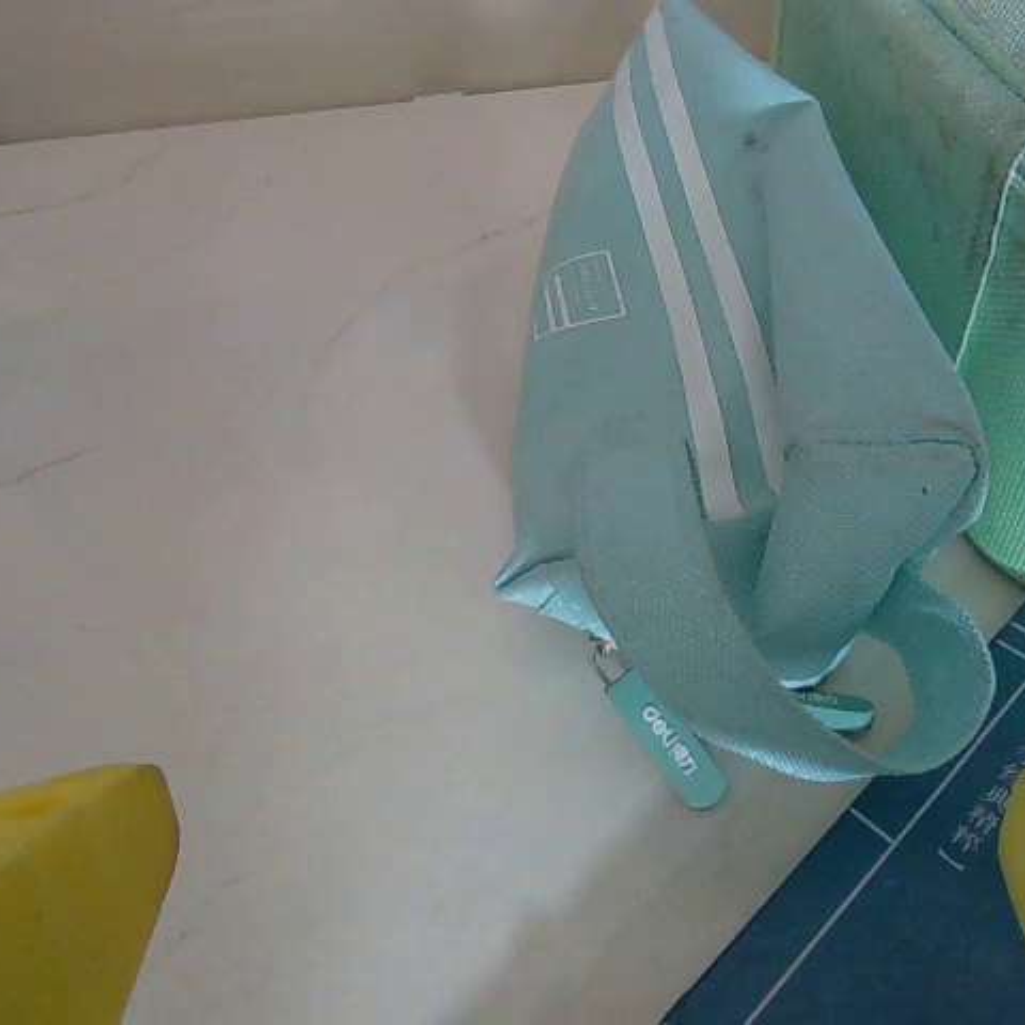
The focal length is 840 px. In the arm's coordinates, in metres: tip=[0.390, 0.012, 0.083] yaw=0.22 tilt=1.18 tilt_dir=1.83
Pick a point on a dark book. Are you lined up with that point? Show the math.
Dark book: at (964, 897)
Where the gripper would land if it went straight down: (622, 963)
Offset right in the picture ≈ 0.058 m
Offset up in the picture ≈ 0.008 m
Picture right, in the arm's axes = (cos(yaw), sin(yaw)) = (cos(0.22), sin(0.22)) = (0.976, 0.218)
Picture up, in the arm's axes = (-sin(yaw), cos(yaw)) = (-0.218, 0.976)
Move = offset right · picture right + offset up · picture up = 0.058 · (0.976, 0.218) + 0.008 · (-0.218, 0.976) = (0.055, 0.020) m
Goal = tip + move = (0.390, 0.012) + (0.055, 0.020) = (0.445, 0.032) m
Length of the move = √(0.055² + 0.020²) = 0.059 m
Lined up (within 0.02 m)? 0.059 ≥ 0.02, so no
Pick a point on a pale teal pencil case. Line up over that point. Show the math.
Pale teal pencil case: at (731, 428)
Where the gripper would land if it went straight down: (622, 963)
Offset right in the picture ≈ 0.027 m
Offset up in the picture ≈ 0.094 m
Picture right, in the arm's axes = (cos(yaw), sin(yaw)) = (cos(0.22), sin(0.22)) = (0.976, 0.218)
Picture up, in the arm's axes = (-sin(yaw), cos(yaw)) = (-0.218, 0.976)
Move = offset right · picture right + offset up · picture up = 0.027 · (0.976, 0.218) + 0.094 · (-0.218, 0.976) = (0.006, 0.098) m
Goal = tip + move = (0.390, 0.012) + (0.006, 0.098) = (0.396, 0.110) m
Length of the move = √(0.006² + 0.098²) = 0.098 m
Already lined up (within 0.02 m)? 0.098 ≥ 0.02, so no
